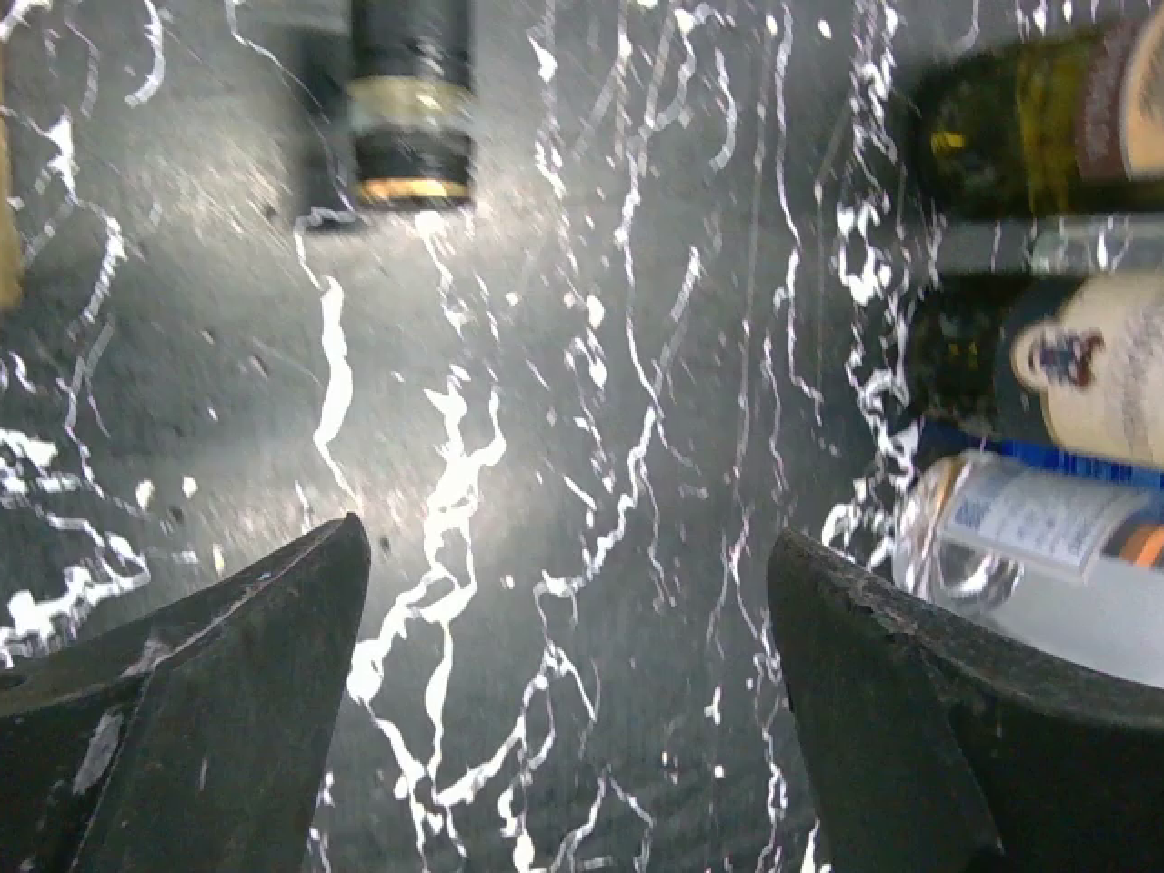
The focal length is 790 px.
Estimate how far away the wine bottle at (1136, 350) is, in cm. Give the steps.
Actual size ≈ 6.8 cm
Endpoints: (1129, 463), (1141, 274)
Size in the image = √((1141 - 1129)² + (463 - 274)²) = 189 px
Distance from the camera = focal length × actual size / size in the image = 790 × 6.8 / 189 = 28.4 cm
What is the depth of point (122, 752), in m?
0.070
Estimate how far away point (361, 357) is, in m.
0.245
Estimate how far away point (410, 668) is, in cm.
27.4
